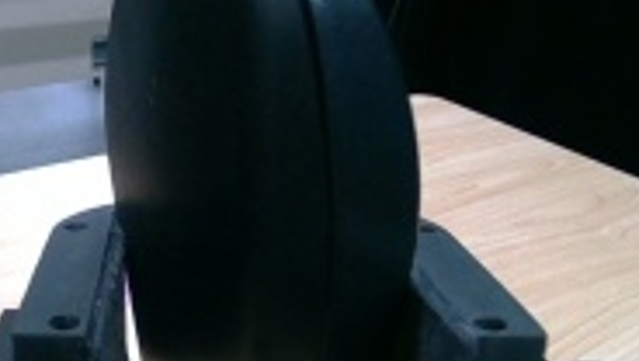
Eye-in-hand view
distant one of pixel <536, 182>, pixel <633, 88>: pixel <633, 88>
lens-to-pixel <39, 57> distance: 1.56 m
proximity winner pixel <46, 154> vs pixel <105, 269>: pixel <105, 269>
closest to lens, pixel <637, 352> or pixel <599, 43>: pixel <637, 352>
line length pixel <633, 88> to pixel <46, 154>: 1.35 m
